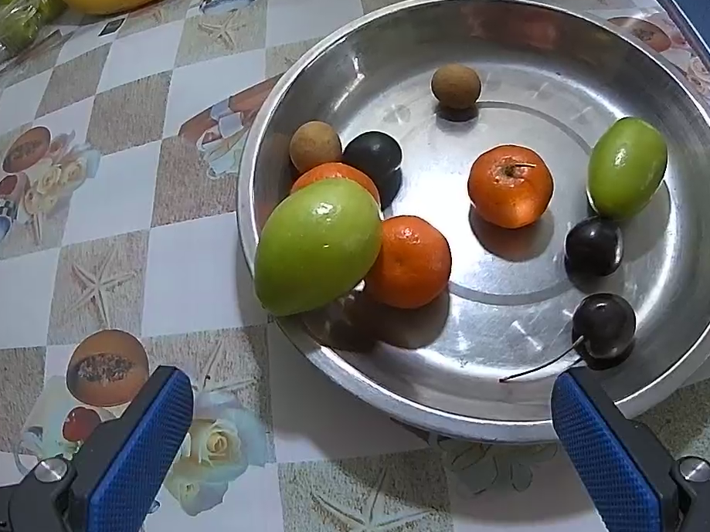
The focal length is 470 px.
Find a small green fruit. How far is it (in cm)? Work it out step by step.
Pixel: (321, 238)
Edge pixels: (254, 275), (379, 213)
Span in the image = √((379 − 254)² + (275 − 213)²) = 140 px
Real span ≈ 4.8 cm
Depth = focal length × real span / span in the image = 470 × 4.8 / 140 = 16.1 cm
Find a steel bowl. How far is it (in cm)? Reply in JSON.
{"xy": [562, 74], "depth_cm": 24.5}
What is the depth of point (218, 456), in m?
0.18
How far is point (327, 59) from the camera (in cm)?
23.7
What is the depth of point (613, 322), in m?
0.17
